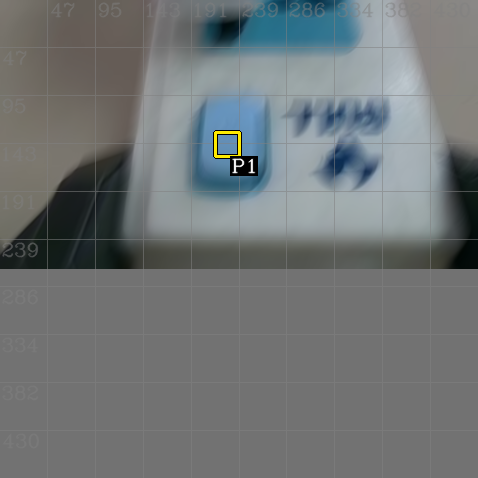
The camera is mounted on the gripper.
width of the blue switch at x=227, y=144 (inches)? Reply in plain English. roughly 0.5 inches
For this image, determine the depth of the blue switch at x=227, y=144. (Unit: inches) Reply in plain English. Around 3.4 inches.
